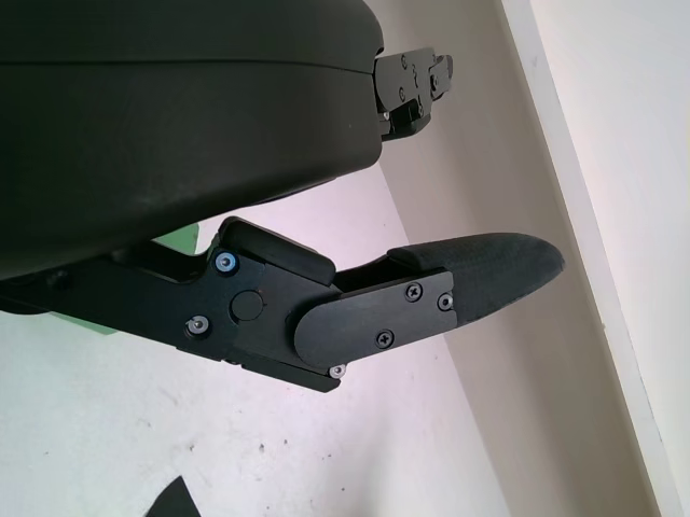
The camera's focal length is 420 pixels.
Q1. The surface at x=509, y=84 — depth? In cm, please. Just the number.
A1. 48.6

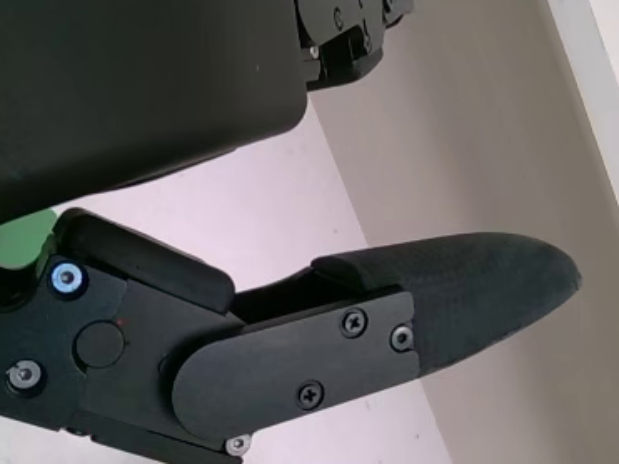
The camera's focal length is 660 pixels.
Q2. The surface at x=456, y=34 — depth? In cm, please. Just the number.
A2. 53.0

